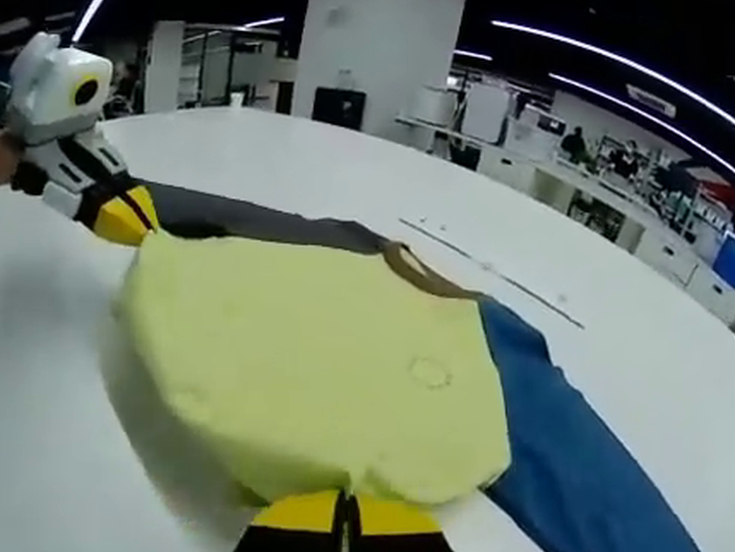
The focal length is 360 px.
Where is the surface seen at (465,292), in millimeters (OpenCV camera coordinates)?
(93, 14, 336)

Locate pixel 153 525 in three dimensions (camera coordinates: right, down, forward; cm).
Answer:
(-9.8, 11.2, 11.5)

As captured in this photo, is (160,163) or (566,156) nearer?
(160,163)

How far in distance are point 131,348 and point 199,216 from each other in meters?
0.229

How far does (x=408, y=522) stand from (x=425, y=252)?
0.362m

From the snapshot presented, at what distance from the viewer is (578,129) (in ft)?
16.752

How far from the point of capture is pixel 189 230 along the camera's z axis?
0.363 meters

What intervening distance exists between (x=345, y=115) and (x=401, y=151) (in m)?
1.689

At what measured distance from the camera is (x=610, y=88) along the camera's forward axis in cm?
429.7

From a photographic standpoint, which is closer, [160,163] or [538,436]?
[538,436]

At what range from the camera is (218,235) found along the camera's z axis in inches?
14.22

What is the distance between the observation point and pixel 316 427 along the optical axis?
17.3cm

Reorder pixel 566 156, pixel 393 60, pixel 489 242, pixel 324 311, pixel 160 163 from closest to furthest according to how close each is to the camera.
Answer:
pixel 324 311, pixel 489 242, pixel 160 163, pixel 393 60, pixel 566 156

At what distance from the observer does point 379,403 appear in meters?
0.205

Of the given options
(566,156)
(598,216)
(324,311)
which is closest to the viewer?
(324,311)

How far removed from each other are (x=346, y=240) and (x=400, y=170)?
456 mm

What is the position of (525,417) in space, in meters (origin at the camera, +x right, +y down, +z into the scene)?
(0.112, 0.095, 0.222)

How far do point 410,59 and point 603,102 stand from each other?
4.502 meters

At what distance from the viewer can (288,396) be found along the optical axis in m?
0.188

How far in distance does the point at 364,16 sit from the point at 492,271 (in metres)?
2.836

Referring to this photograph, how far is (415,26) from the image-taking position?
95.94 inches

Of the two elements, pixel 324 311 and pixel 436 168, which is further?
pixel 436 168

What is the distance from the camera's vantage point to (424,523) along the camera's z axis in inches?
3.19
